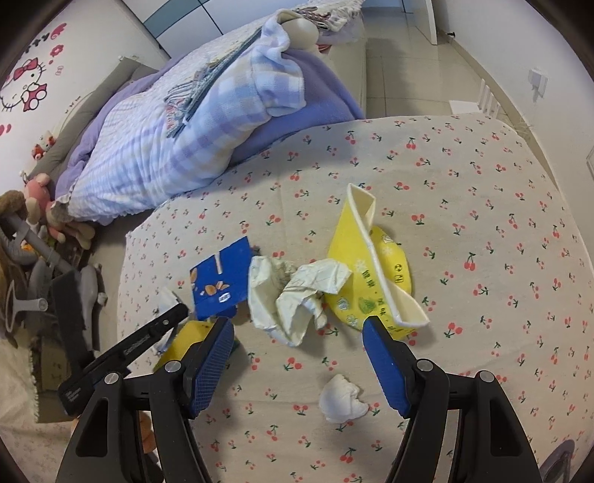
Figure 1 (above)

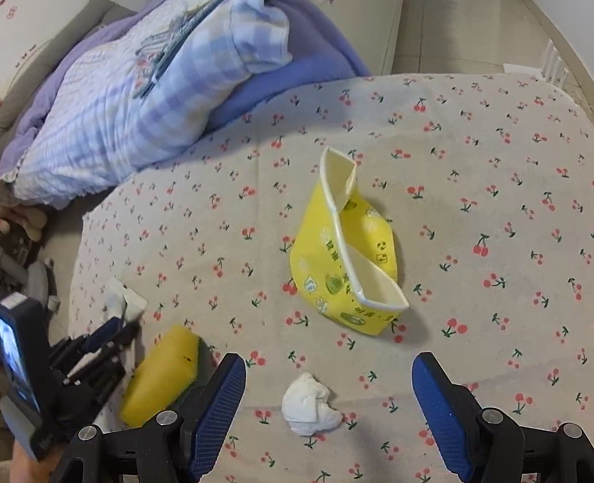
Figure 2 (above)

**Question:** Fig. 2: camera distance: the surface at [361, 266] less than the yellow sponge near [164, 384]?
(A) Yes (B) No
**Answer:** A

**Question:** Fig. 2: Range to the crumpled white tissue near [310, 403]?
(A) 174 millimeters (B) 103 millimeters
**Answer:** A

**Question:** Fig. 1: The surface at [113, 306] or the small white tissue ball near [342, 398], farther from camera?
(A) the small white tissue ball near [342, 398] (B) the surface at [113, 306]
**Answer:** B

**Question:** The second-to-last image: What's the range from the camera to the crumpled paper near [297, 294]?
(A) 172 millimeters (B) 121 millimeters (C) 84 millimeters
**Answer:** A

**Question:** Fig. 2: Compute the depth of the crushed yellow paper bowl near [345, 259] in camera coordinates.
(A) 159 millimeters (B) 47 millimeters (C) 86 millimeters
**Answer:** A

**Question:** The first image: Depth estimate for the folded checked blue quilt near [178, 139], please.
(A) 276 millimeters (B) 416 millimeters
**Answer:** A

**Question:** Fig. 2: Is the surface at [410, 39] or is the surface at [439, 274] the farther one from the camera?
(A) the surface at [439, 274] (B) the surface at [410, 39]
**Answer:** B

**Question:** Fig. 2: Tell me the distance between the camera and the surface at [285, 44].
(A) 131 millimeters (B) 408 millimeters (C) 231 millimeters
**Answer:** C

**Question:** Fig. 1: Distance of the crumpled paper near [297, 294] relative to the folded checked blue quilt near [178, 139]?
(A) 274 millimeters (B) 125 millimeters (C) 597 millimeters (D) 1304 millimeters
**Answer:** A

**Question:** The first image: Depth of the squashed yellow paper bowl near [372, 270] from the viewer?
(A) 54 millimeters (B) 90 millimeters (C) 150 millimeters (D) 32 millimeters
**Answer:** C

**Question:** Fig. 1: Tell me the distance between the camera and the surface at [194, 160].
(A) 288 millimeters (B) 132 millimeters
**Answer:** A

